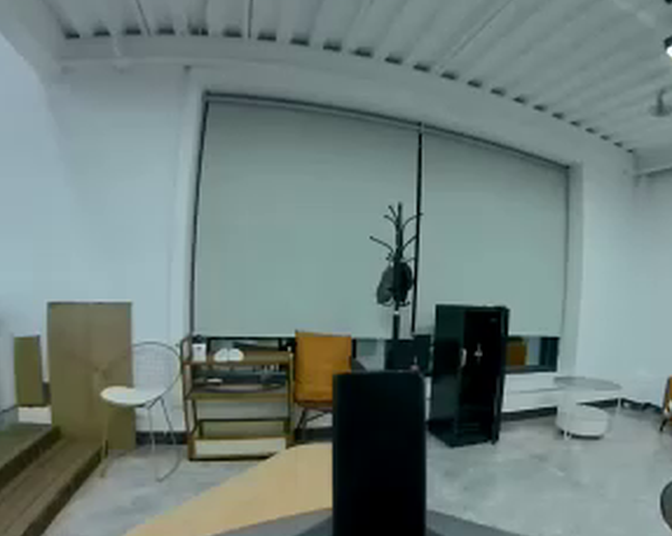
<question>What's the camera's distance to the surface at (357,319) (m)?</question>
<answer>Approximately 2.750 m.</answer>
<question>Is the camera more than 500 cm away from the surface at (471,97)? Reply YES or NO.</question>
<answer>NO.</answer>
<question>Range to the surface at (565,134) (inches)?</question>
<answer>Approximately 121.4 in.</answer>
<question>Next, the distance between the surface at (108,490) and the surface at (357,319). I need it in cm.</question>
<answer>Approximately 203.3 cm.</answer>
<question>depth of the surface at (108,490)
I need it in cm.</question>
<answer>Approximately 151.1 cm.</answer>
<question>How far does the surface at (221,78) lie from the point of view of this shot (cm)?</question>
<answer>Approximately 251.1 cm.</answer>
